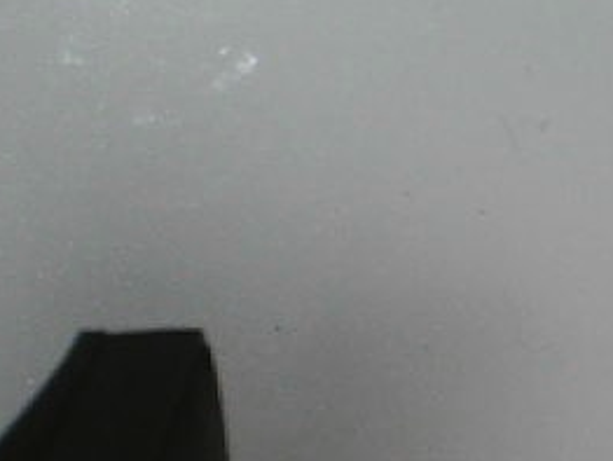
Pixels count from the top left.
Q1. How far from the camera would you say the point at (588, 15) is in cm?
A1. Roughly 37.9 centimeters.

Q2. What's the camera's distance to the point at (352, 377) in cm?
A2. Roughly 34.9 centimeters.

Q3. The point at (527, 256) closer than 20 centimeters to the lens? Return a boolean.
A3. False

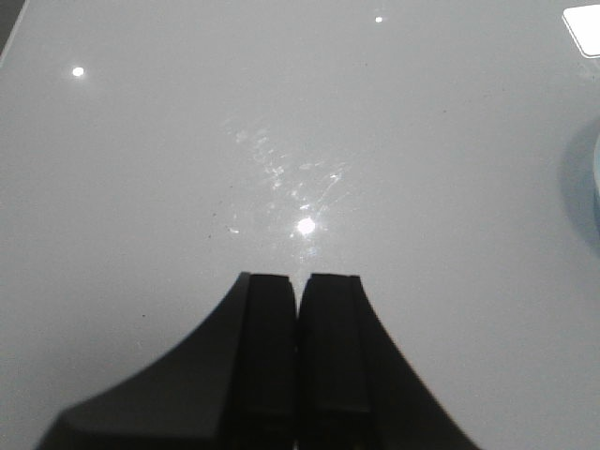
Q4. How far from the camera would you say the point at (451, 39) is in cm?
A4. Roughly 45.6 centimeters.

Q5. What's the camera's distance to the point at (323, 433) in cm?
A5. Roughly 7.2 centimeters.

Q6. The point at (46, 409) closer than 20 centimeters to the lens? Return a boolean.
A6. False

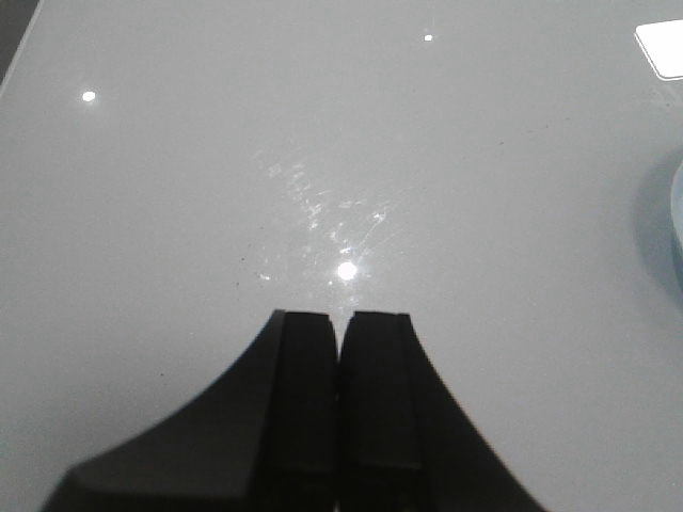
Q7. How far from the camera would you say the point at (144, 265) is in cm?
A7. Roughly 38.8 centimeters.

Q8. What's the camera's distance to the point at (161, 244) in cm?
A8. Roughly 39.6 centimeters.

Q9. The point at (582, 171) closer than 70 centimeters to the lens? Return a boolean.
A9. True

